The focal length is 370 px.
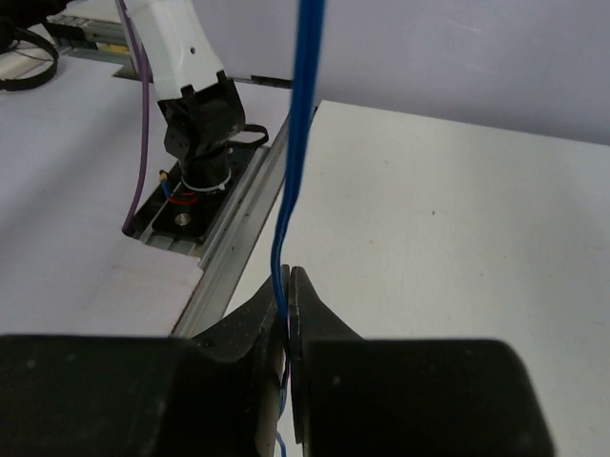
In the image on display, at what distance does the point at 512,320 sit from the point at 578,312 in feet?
0.251

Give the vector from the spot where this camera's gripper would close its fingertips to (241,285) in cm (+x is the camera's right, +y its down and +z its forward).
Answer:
(-6.3, 3.9, 25.6)

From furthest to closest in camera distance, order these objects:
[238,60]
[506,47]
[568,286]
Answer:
1. [238,60]
2. [506,47]
3. [568,286]

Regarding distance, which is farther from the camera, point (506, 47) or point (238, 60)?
point (238, 60)

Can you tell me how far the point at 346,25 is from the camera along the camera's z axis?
0.621 meters

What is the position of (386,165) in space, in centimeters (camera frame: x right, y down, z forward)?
(12.2, -10.4, 56.1)

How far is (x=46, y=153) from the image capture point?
0.560 m

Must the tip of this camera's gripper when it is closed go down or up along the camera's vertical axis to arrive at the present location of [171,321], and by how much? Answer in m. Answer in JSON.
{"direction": "down", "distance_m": 0.071}

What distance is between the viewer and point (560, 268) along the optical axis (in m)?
0.436

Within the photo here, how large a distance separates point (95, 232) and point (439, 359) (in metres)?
0.503

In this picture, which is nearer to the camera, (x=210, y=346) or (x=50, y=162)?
(x=210, y=346)

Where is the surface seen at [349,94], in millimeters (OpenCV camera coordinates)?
(84, -265, 707)

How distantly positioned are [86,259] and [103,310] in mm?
82

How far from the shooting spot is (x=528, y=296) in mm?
408

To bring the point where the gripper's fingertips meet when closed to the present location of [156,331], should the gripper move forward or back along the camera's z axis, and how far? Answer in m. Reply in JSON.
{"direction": "forward", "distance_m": 0.216}

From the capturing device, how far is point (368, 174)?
54.4 centimetres

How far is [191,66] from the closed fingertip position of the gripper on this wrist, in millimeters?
315

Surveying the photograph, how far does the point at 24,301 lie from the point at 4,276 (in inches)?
1.97

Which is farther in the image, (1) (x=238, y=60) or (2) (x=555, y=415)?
(1) (x=238, y=60)

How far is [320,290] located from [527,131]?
53.3cm

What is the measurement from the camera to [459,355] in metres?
0.031

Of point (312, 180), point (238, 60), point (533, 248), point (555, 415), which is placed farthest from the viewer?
point (238, 60)

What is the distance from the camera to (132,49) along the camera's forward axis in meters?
0.710

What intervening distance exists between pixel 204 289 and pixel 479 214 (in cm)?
36.3

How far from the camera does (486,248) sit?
454 mm

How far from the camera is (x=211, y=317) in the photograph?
1.249 ft

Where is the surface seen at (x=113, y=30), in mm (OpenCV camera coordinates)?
(-416, -442, 802)
